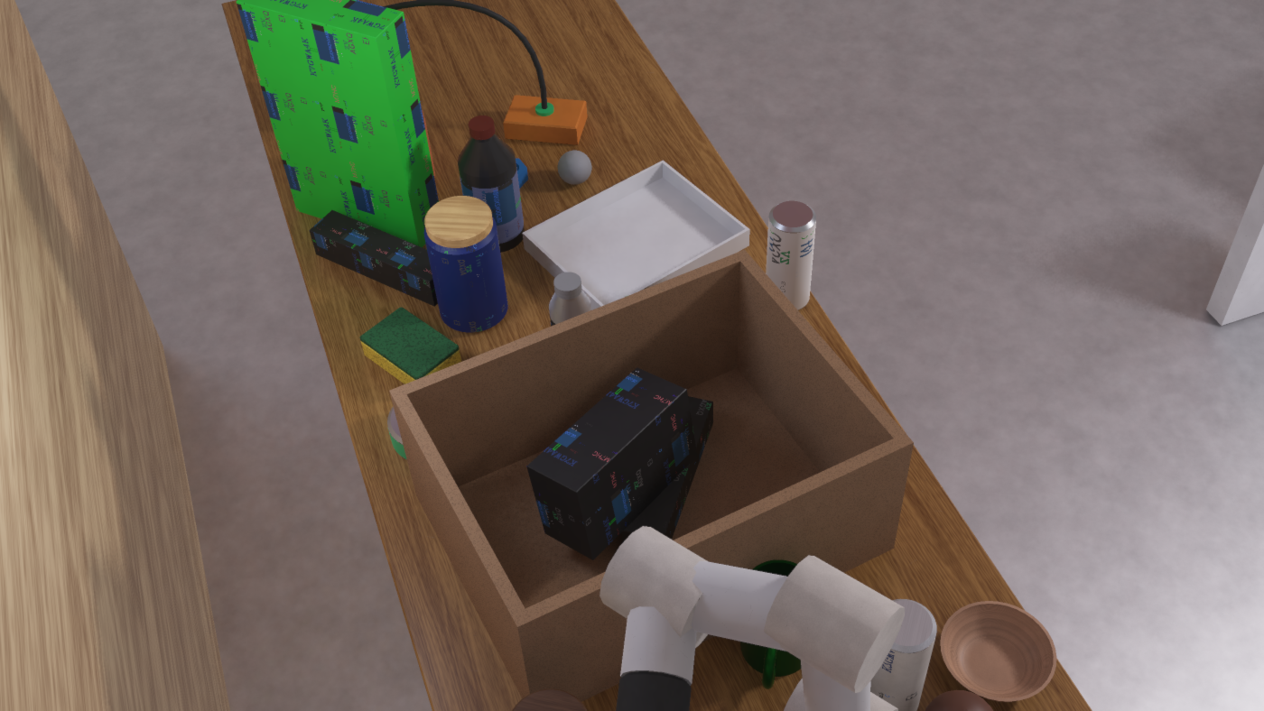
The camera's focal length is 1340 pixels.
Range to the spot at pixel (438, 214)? 150 centimetres
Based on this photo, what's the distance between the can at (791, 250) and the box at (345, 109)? 54 centimetres
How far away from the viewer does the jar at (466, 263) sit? 149 centimetres
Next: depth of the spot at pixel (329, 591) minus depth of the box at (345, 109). 59 centimetres
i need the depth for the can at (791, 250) 151 centimetres
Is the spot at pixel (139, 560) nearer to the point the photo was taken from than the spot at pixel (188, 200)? yes
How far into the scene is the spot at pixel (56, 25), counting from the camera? 328 centimetres
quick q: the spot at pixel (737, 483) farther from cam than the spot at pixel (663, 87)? no
